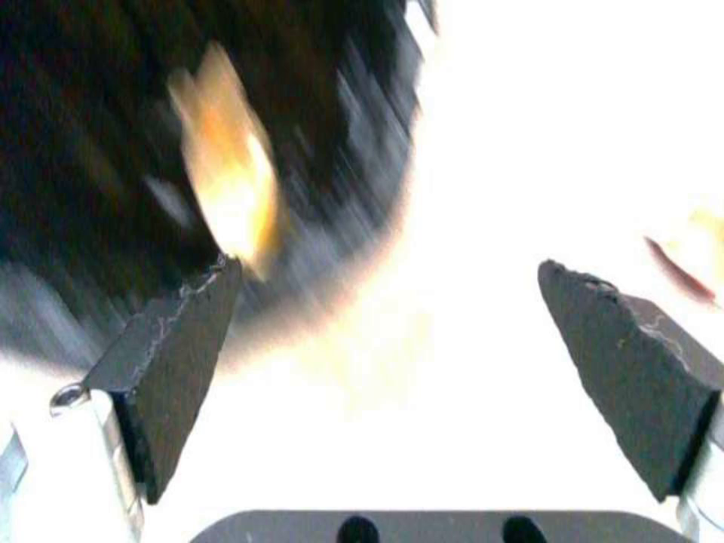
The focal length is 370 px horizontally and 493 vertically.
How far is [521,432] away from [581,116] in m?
0.355

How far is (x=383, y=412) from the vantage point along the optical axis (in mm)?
359

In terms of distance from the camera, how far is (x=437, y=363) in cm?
37.6

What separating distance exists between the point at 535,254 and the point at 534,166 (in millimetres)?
107

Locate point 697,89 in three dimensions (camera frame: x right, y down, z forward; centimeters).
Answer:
(46.6, -19.3, 51.3)

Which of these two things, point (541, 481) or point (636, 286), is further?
point (636, 286)

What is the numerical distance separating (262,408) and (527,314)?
28.4 centimetres

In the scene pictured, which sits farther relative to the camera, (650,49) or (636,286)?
(650,49)

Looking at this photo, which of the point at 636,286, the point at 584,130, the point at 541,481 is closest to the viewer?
the point at 541,481

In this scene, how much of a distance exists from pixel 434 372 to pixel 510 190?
0.211 meters

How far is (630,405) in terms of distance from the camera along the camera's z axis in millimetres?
85

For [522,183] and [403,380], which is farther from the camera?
[522,183]

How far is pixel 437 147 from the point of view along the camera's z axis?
498 millimetres

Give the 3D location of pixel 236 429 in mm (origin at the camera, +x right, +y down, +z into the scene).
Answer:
(-124, 114, 356)

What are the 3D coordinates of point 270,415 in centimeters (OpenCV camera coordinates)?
(-9.1, 10.5, 35.9)

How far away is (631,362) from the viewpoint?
8.4 centimetres

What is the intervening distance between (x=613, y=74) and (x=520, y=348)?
0.381 meters

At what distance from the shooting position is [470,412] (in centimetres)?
35.4

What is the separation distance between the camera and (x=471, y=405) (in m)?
0.357

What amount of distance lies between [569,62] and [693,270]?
0.293 m

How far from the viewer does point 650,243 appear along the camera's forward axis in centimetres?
41.7

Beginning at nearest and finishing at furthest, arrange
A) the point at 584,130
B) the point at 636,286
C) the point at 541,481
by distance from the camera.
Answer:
the point at 541,481 < the point at 636,286 < the point at 584,130

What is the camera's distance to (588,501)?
319 millimetres
